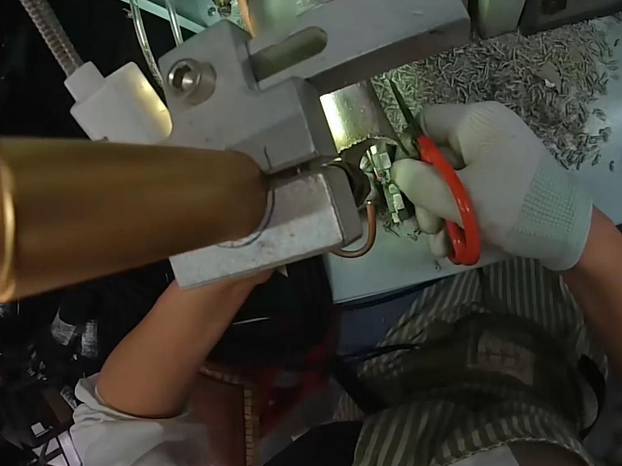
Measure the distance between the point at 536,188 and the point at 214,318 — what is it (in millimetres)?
215

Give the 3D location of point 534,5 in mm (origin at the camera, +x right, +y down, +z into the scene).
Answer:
(142, -139, 177)

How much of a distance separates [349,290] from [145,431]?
20.2 centimetres

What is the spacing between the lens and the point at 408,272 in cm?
27.0

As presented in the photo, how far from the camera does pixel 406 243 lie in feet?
0.880

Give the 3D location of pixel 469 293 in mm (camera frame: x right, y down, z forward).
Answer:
(187, 72, 420)

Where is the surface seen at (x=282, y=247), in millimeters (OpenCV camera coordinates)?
(-17, 9, 233)

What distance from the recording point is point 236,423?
0.705 meters

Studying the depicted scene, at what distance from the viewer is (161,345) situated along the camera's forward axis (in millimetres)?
259

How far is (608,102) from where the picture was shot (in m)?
0.196

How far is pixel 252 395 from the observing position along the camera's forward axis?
680 mm

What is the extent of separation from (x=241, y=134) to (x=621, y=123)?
270mm

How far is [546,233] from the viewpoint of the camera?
161 millimetres

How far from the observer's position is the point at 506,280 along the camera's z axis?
0.414 meters

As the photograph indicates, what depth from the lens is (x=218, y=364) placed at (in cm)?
67.8
